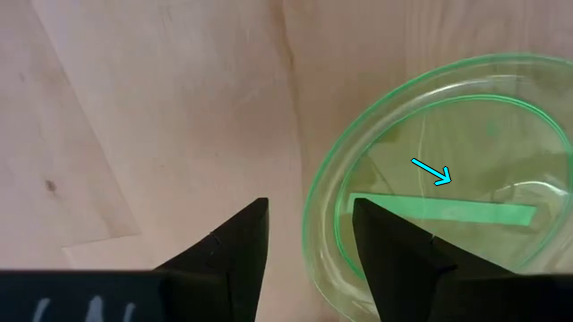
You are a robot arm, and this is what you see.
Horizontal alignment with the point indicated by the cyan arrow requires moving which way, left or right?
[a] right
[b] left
a
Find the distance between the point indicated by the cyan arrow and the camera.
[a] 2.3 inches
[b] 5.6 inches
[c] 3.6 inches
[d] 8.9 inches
b
